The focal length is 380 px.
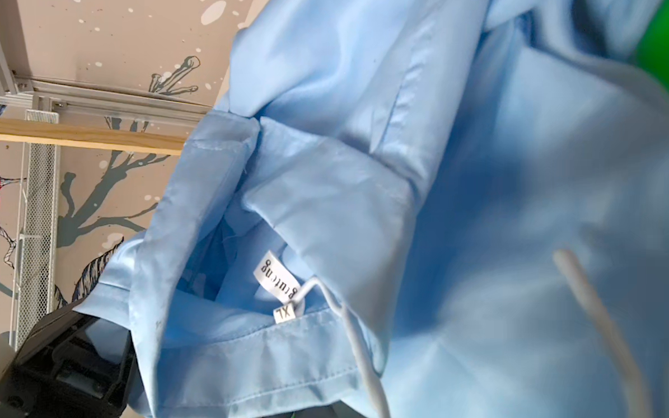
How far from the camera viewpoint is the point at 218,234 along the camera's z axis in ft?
0.63

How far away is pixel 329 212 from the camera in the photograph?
0.429 ft

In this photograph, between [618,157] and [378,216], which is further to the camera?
[378,216]

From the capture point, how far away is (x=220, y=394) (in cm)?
15.4

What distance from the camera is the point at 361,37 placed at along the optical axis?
0.522 ft

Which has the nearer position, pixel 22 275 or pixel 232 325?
pixel 232 325

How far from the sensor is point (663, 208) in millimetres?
96

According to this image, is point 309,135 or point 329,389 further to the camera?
point 309,135

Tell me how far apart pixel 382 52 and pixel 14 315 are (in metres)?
0.80

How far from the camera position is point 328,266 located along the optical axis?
0.12 meters

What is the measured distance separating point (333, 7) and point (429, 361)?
0.14 meters

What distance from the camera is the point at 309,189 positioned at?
0.14m

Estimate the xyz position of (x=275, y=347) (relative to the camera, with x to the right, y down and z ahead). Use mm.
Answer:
(-26, 55, 154)

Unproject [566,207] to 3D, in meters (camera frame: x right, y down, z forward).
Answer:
(0.061, 0.000, 0.110)

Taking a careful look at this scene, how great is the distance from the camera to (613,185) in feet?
0.33

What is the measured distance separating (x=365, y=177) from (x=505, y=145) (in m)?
0.04

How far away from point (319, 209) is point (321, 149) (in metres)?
0.03

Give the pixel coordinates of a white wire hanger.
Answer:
(622, 372)
